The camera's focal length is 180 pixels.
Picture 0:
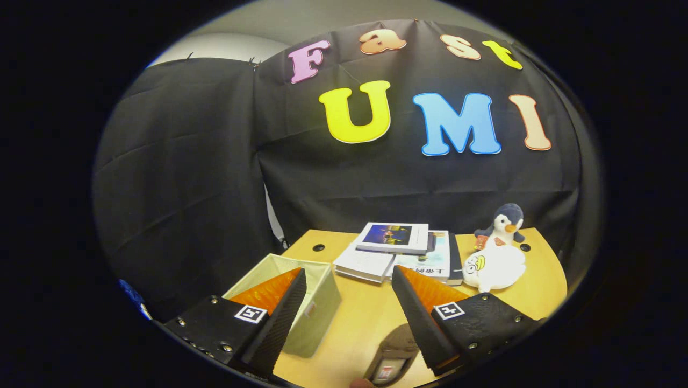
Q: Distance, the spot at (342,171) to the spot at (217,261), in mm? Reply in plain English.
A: Taking depth into account, the spot at (342,171) and the spot at (217,261) are 845 mm apart.
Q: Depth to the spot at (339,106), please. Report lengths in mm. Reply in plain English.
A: Looking through the camera, the spot at (339,106) is about 686 mm away.
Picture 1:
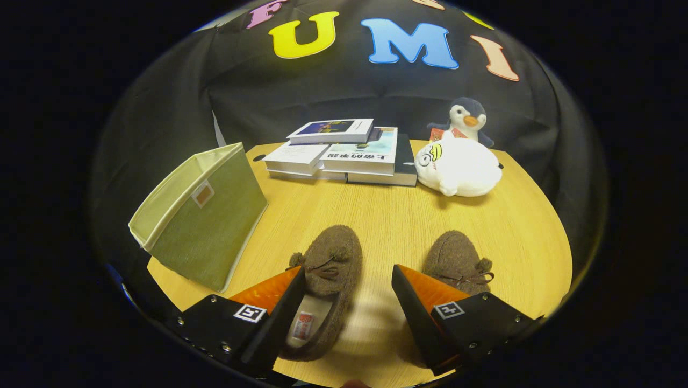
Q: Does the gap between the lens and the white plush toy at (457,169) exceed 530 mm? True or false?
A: False
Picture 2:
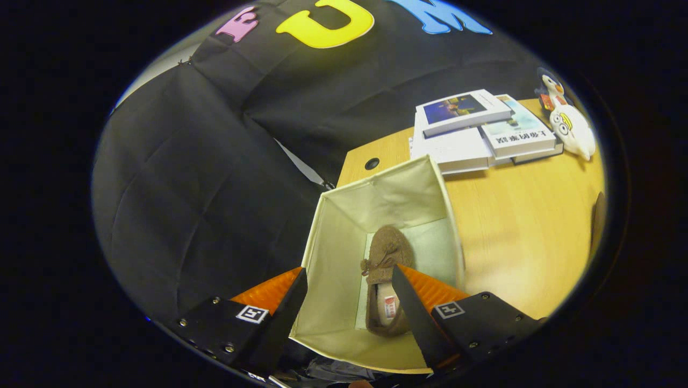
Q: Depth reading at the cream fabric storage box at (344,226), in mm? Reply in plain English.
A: The depth of the cream fabric storage box at (344,226) is 326 mm.
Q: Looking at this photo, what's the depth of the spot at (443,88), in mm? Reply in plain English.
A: The spot at (443,88) appears at a camera distance of 416 mm.
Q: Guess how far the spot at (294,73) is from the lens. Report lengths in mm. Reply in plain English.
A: The camera is separated from the spot at (294,73) by 483 mm.
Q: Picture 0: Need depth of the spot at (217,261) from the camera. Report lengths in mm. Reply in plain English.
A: The camera is separated from the spot at (217,261) by 678 mm.
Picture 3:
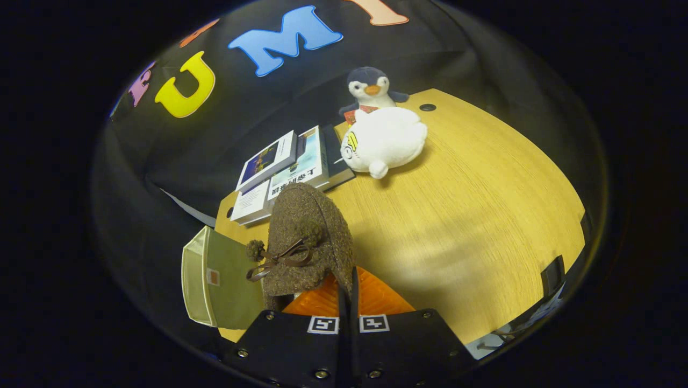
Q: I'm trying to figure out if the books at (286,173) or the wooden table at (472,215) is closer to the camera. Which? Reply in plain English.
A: Between the books at (286,173) and the wooden table at (472,215), the lens is nearest to the wooden table.
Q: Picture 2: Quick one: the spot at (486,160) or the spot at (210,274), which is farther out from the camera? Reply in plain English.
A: Of the spot at (210,274) and the spot at (486,160), the more distant from the viewpoint is the spot at (210,274).
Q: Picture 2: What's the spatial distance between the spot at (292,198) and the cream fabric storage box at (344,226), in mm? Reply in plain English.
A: Measured point to point, the spot at (292,198) and the cream fabric storage box at (344,226) are 571 mm apart.
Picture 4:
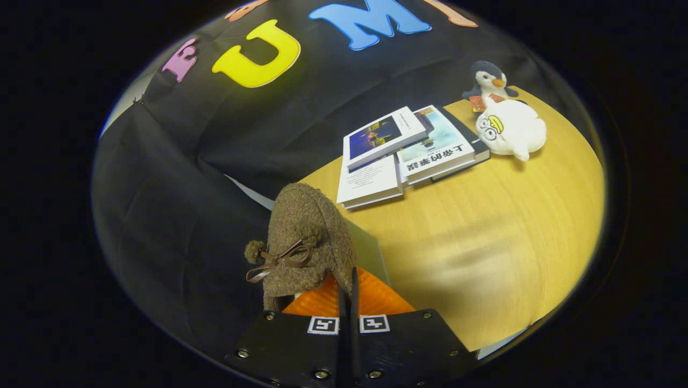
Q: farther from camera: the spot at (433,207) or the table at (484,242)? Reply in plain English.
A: In terms of distance to the camera, between the spot at (433,207) and the table at (484,242) the larger belongs to the spot at (433,207).
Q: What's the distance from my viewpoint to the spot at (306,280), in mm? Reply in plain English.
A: Relative to the camera, the spot at (306,280) sits at a depth of 107 mm.
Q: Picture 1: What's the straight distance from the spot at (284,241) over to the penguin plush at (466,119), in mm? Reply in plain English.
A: Taking depth into account, the spot at (284,241) and the penguin plush at (466,119) are 498 mm apart.
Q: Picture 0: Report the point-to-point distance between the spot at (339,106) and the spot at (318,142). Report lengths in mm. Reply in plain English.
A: The actual distance between the spot at (339,106) and the spot at (318,142) is close to 223 mm.
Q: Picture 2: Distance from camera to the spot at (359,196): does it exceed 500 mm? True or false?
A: False
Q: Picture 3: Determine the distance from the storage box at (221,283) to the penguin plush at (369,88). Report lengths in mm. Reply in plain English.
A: Measured point to point, the storage box at (221,283) and the penguin plush at (369,88) are 566 mm apart.
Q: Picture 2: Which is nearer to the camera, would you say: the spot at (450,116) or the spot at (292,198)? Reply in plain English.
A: Comparing the spot at (450,116) with the spot at (292,198), the nearer to the camera is the spot at (450,116).
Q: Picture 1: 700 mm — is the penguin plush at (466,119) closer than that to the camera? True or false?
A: True
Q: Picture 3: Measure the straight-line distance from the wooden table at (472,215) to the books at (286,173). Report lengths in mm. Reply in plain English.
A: The books at (286,173) lies at a distance from the wooden table at (472,215) of about 422 mm.
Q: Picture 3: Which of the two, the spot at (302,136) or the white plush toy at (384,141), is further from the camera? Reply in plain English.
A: From the camera's viewpoint, the farther of the spot at (302,136) and the white plush toy at (384,141) is the spot at (302,136).
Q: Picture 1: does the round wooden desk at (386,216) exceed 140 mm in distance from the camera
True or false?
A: True
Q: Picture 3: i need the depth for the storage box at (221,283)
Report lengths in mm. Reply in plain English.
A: From where the picture was taken, the storage box at (221,283) is about 244 mm away.
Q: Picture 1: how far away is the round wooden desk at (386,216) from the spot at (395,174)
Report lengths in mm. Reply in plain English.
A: The segment joining the spot at (395,174) and the round wooden desk at (386,216) has a length of 112 mm.
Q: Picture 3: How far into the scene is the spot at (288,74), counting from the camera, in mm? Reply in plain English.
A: The range from the camera to the spot at (288,74) is 433 mm.
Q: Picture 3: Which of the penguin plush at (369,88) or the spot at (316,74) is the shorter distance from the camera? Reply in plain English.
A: Comparing the penguin plush at (369,88) with the spot at (316,74), the nearer to the camera is the penguin plush at (369,88).
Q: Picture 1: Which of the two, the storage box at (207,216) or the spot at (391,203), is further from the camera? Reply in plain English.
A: From the camera's viewpoint, the farther of the storage box at (207,216) and the spot at (391,203) is the spot at (391,203).
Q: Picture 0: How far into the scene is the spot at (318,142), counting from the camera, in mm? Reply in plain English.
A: The distance from the camera to the spot at (318,142) is 788 mm.
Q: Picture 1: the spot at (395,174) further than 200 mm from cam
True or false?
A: True
